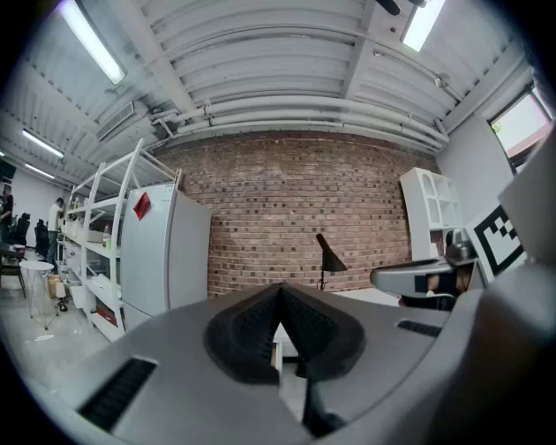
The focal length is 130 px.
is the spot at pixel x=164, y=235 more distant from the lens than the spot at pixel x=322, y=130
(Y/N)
N

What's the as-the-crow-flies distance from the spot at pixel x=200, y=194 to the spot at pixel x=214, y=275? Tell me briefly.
Roughly 0.85m.

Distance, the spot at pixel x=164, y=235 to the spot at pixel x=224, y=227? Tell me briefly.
That's roughly 0.62m.

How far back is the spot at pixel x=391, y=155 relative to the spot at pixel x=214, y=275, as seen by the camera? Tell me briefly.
Roughly 0.18m.

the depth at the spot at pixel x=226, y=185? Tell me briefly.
Approximately 1.31m.

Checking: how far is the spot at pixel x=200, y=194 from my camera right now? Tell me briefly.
That's 1.30m.

